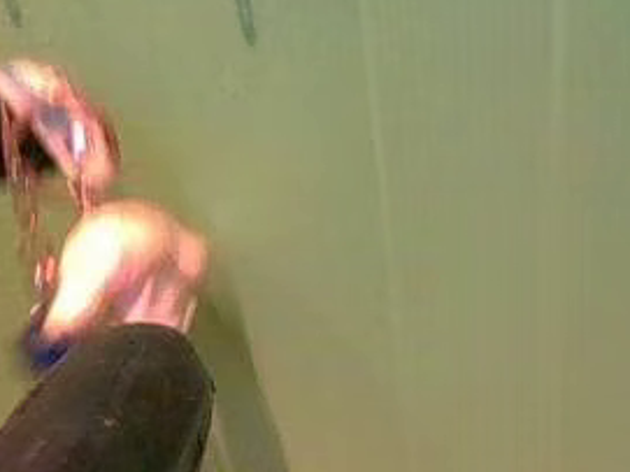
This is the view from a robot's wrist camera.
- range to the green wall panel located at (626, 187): 8.3 in
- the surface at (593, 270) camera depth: 8.9 in
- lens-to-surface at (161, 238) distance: 10.8 in
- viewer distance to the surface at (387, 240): 10.4 in
